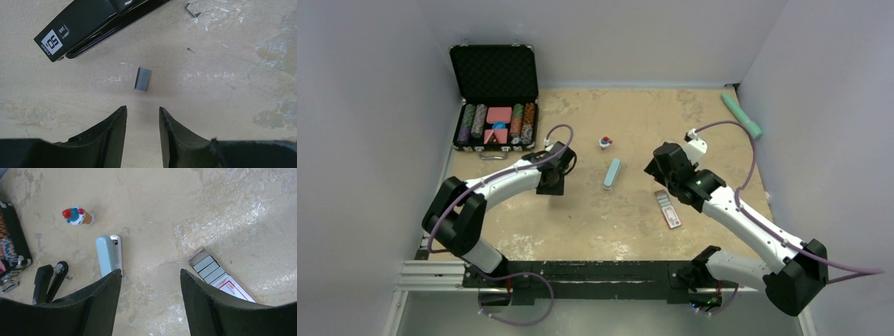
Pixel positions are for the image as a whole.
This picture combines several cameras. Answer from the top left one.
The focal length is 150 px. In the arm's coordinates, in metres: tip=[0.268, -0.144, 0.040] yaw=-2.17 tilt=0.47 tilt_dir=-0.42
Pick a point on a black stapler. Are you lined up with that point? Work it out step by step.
Black stapler: pixel (91, 26)
Spot straight below the gripper: (146, 96)
Offset right in the picture ≈ -0.033 m
Offset up in the picture ≈ 0.075 m
Picture right, in the arm's axes = (cos(yaw), sin(yaw)) = (cos(-2.17), sin(-2.17)) = (-0.564, -0.826)
Picture up, in the arm's axes = (-sin(yaw), cos(yaw)) = (0.826, -0.564)
Move = offset right · picture right + offset up · picture up = -0.033 · (-0.564, -0.826) + 0.075 · (0.826, -0.564) = (0.081, -0.015) m
Target = tip + move = (0.268, -0.144) + (0.081, -0.015) = (0.349, -0.159) m
Length of the move = √(0.081² + (-0.015)²) = 0.082 m
Lined up (within 0.02 m)? 0.082 ≥ 0.02, so no
